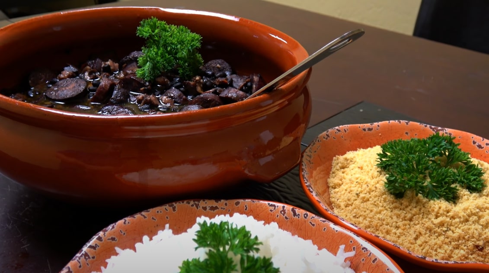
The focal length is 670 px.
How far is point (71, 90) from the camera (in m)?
0.50
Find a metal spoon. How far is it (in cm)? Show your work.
Position in the image: (311, 60)
Endpoints: (245, 99), (362, 29)
Size in the image = √((362 − 245)² + (99 − 29)²) = 136 px
Real size ≈ 9.3 cm
Distance from the camera = focal length × real size / size in the image = 670 × 9.3 / 136 = 45.8 cm
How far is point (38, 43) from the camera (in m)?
0.53
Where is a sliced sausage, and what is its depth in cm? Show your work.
Position in the image: (66, 89)
Endpoints: (45, 94), (86, 83)
Size in the image = √((86 − 45)² + (94 − 83)²) = 42 px
Real size ≈ 3.2 cm
Distance from the camera = focal length × real size / size in the image = 670 × 3.2 / 42 = 51.0 cm
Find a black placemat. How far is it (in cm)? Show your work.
Position in the image: (292, 179)
Endpoints: (227, 197), (377, 105)
Size in the image = √((377 − 227)² + (197 − 105)²) = 176 px
Real size ≈ 13.4 cm
Distance from the camera = focal length × real size / size in the image = 670 × 13.4 / 176 = 51.0 cm
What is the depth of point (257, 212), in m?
0.43
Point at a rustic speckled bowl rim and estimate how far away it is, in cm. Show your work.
Position in the image: (229, 211)
Endpoints: (97, 233), (398, 265)
Size in the image = √((398 − 97)² + (265 − 233)²) = 303 px
Real size ≈ 18.7 cm
Distance from the camera = focal length × real size / size in the image = 670 × 18.7 / 303 = 41.3 cm
